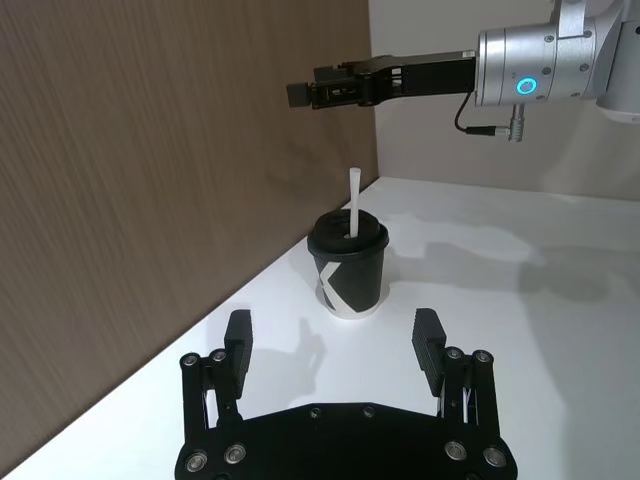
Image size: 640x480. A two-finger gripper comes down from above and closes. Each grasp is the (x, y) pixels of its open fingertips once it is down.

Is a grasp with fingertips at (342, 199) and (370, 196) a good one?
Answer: Yes

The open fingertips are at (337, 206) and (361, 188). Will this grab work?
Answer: Yes

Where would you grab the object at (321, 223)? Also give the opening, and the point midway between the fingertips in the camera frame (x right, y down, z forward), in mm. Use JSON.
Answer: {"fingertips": [[340, 199], [371, 196]], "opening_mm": 32, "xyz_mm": [39, -46, 410]}

